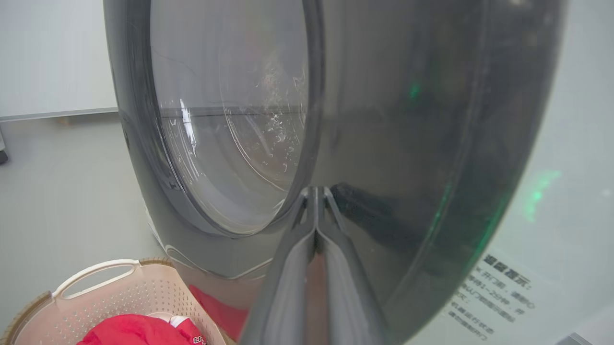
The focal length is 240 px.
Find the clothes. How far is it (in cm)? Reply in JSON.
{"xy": [138, 330], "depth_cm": 34.3}
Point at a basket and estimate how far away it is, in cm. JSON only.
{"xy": [96, 273], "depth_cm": 34.7}
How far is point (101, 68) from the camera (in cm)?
86.5
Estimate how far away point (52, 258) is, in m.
0.47
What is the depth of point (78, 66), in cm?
81.1
